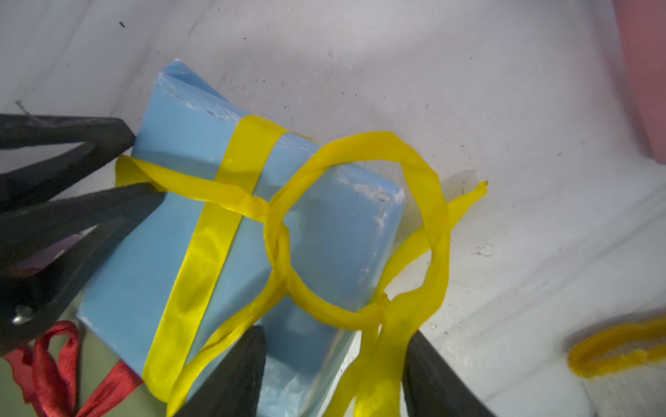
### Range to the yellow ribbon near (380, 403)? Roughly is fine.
Around 8 centimeters

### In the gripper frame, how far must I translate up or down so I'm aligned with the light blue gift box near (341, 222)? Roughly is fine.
Up by 4 centimeters

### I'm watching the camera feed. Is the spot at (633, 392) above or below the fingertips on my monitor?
Below

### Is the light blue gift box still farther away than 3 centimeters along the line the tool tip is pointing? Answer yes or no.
No

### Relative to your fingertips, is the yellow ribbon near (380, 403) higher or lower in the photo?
Lower

